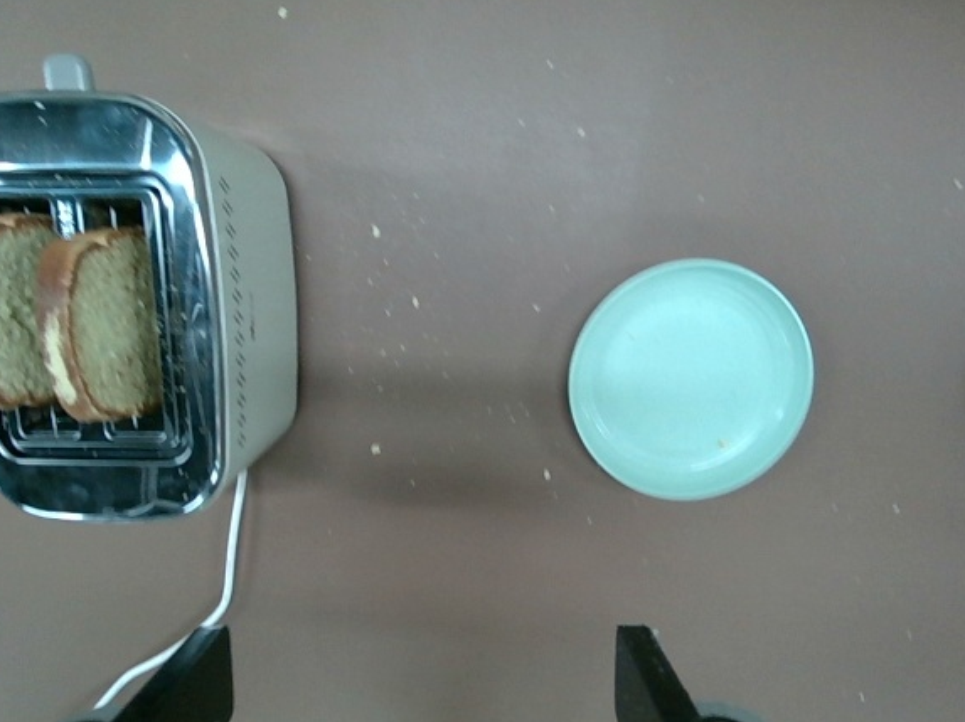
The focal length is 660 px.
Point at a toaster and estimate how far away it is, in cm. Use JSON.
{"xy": [85, 157], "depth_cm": 34.7}
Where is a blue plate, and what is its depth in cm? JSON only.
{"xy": [691, 367], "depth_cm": 54.3}
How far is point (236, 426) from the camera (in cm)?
40.9
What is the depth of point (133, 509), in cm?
39.4
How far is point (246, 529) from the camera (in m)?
0.59
